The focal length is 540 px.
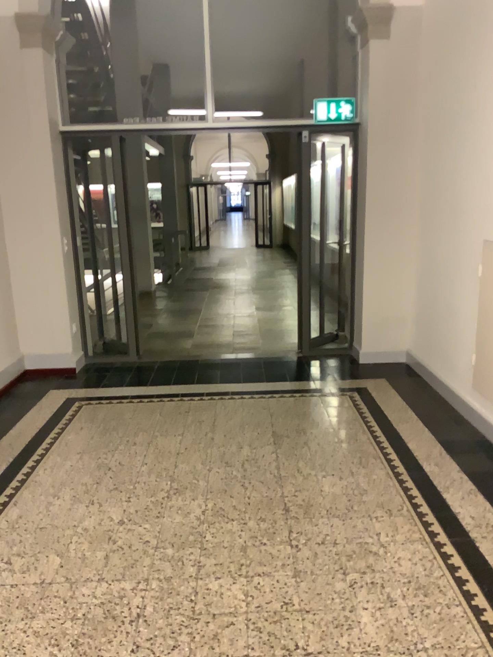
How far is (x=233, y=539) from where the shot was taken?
2455 millimetres

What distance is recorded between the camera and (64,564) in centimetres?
231

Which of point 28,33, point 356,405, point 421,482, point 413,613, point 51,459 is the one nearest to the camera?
point 413,613

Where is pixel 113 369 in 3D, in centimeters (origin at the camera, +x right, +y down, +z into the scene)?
(-118, 43, 483)

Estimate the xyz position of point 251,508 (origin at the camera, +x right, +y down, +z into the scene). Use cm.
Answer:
(3, 93, 270)

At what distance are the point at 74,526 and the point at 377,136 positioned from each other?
3805 mm

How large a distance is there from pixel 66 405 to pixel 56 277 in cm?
130

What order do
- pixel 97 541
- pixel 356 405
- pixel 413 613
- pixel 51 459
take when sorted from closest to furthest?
pixel 413 613
pixel 97 541
pixel 51 459
pixel 356 405

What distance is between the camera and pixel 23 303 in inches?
192

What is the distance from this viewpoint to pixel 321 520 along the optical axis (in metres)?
2.58

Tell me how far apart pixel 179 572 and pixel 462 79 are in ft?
11.4

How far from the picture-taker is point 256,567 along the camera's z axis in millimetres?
2264

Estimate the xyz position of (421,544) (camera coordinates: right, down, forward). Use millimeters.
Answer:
(773, 981, 2379)

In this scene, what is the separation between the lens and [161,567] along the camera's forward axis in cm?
228

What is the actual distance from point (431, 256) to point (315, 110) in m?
1.73

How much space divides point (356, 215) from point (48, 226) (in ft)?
8.97

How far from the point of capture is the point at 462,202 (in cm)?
367

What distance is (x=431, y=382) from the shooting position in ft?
14.5

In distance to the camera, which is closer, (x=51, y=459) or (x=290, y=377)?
(x=51, y=459)

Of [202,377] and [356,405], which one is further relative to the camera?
[202,377]

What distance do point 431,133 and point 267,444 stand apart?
2801mm

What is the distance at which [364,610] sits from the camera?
2018 mm

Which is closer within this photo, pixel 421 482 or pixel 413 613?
pixel 413 613
